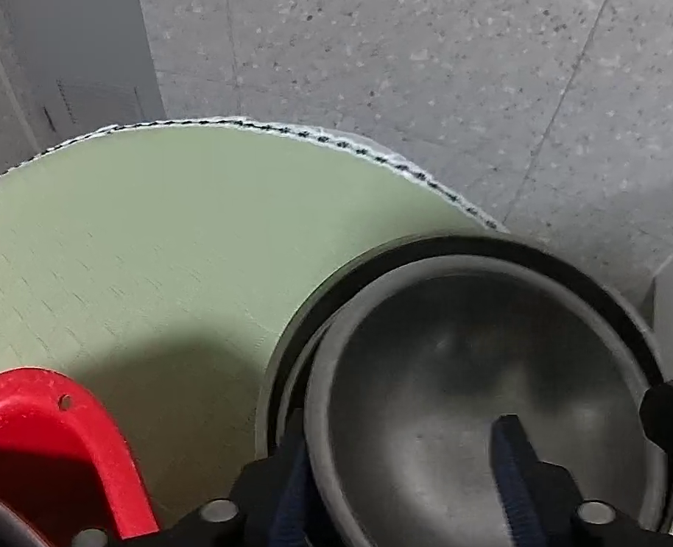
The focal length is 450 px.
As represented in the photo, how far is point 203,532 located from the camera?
2.83 inches

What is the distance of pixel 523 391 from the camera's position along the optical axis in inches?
5.90

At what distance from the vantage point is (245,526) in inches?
3.07

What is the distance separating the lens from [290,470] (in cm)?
9.7

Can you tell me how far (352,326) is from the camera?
13.2 cm

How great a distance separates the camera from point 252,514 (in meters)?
0.081

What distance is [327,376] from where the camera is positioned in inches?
4.83
